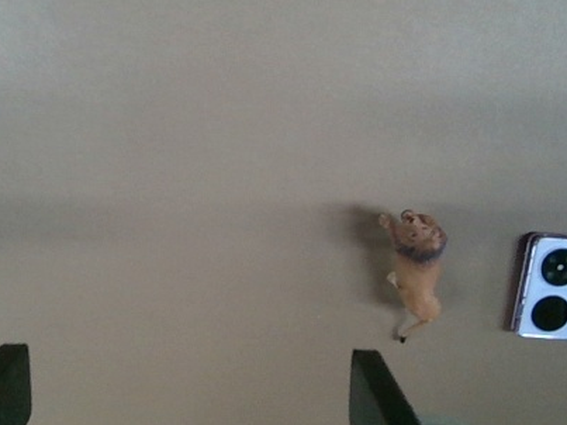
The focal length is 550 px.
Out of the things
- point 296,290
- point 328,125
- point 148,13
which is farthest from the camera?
point 296,290

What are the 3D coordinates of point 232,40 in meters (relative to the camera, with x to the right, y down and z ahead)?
(-0.039, -0.131, 0.406)

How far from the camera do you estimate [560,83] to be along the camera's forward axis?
0.43 metres

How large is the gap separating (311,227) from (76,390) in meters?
0.25

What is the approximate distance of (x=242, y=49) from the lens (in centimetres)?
40.8

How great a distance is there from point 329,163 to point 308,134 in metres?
0.03

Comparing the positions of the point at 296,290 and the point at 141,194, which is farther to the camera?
the point at 296,290

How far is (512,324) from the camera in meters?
0.48

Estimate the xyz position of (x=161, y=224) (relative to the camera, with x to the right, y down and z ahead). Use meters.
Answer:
(-0.100, 0.010, 0.438)

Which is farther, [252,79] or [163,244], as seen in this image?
[163,244]

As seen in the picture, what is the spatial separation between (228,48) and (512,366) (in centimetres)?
35.8

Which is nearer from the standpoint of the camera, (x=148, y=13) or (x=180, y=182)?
(x=148, y=13)

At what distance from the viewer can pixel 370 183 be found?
0.44 m

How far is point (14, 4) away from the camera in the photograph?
38.5 centimetres

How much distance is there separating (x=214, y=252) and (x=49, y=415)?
0.21m

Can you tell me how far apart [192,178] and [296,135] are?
89mm

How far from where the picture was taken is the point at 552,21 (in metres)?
0.42

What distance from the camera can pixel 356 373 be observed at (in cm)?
14.9

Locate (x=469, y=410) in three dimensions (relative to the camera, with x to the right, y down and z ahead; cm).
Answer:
(15.9, 17.0, 50.2)

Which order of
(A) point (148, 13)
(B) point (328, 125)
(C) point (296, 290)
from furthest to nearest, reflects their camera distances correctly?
1. (C) point (296, 290)
2. (B) point (328, 125)
3. (A) point (148, 13)

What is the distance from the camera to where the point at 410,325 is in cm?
47.8

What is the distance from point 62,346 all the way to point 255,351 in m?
0.17

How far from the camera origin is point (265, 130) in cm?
42.6
